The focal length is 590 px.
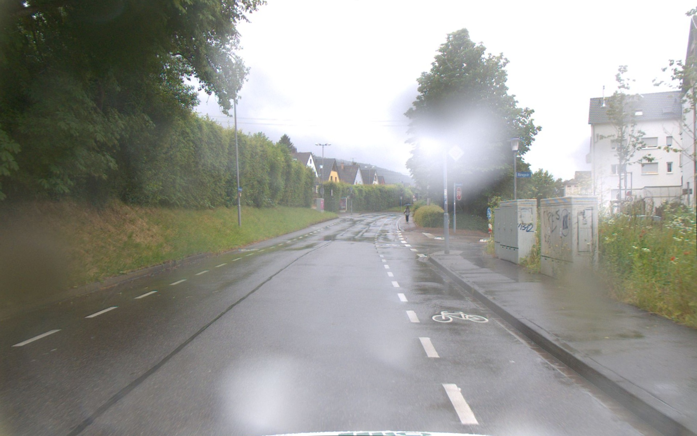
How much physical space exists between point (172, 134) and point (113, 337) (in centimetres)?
1813

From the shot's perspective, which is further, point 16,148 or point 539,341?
point 16,148

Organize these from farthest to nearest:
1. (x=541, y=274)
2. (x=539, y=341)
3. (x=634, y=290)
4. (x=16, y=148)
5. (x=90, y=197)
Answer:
1. (x=90, y=197)
2. (x=541, y=274)
3. (x=16, y=148)
4. (x=634, y=290)
5. (x=539, y=341)

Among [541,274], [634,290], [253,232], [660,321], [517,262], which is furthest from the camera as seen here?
[253,232]

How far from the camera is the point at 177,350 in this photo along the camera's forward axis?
6306 mm

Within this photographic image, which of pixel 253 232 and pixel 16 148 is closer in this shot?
pixel 16 148

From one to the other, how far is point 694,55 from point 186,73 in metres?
15.8

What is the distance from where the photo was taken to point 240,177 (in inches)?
1420

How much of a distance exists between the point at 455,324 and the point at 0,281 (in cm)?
786

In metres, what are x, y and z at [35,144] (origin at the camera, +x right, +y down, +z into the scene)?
(-6.28, -1.32, 11.55)

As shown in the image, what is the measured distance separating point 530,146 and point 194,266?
3055 centimetres

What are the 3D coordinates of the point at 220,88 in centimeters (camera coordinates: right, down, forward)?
(-425, -380, 1858)

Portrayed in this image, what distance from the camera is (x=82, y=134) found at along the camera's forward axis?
475 inches

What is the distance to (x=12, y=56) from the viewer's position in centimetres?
1194

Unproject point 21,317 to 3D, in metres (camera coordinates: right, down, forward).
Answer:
(-5.43, 1.60, 9.58)

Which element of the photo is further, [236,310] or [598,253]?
[598,253]

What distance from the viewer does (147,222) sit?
66.4 feet

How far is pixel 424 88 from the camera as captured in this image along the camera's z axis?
4590 cm

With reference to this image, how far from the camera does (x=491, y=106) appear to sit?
143 feet

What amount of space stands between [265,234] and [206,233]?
7078mm

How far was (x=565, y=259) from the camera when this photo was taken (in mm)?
11672

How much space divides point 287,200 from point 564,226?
149ft

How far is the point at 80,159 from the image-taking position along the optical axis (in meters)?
12.8
